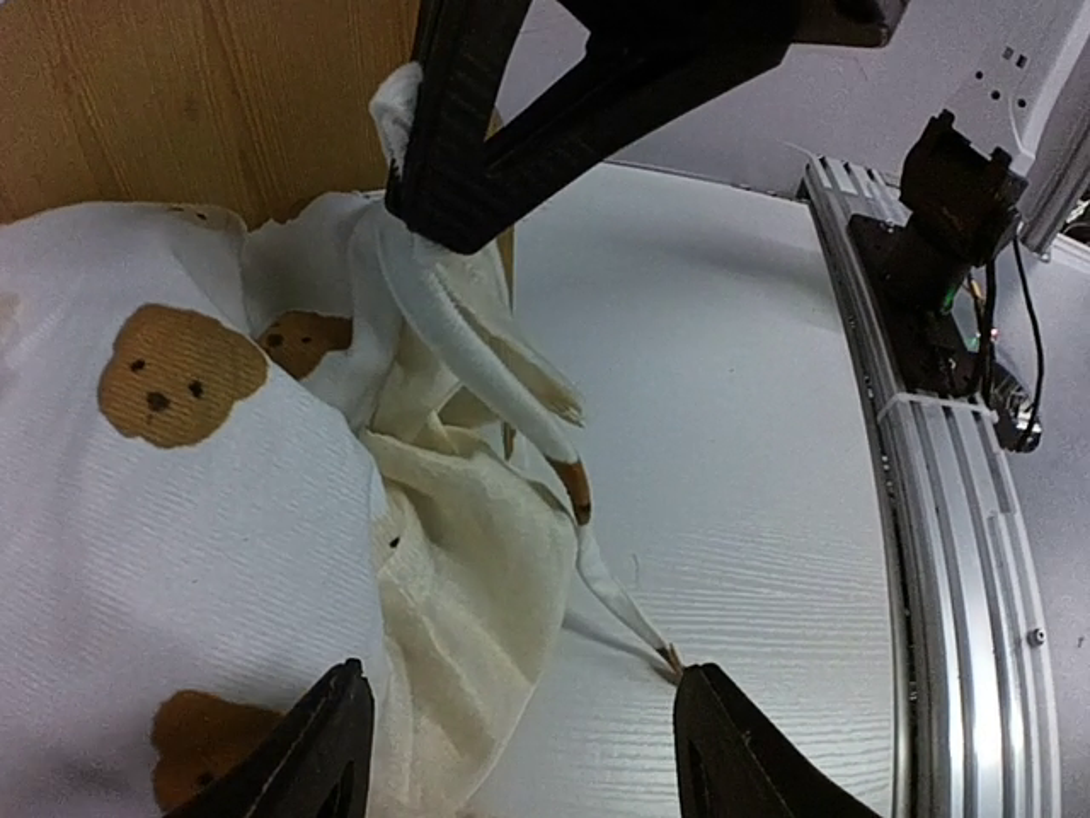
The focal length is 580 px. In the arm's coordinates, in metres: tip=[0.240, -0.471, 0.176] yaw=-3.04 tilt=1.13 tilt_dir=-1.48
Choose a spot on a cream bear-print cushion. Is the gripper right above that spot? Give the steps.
Cream bear-print cushion: at (191, 501)
Spot straight below the gripper: (517, 761)
Offset right in the image ≈ -0.065 m
Offset up in the image ≈ 0.028 m
Image right, in the arm's axes = (cos(yaw), sin(yaw)) = (cos(-3.04), sin(-3.04)) = (-0.995, -0.101)
Image up, in the arm's axes = (-sin(yaw), cos(yaw)) = (0.101, -0.995)
Move = offset right · image right + offset up · image up = -0.065 · (-0.995, -0.101) + 0.028 · (0.101, -0.995) = (0.068, -0.021) m
Target = tip + move = (0.240, -0.471) + (0.068, -0.021) = (0.308, -0.492) m
Distance to move = √(0.068² + (-0.021)²) = 0.071 m
Lined up (within 0.02 m)? 0.071 ≥ 0.02, so no
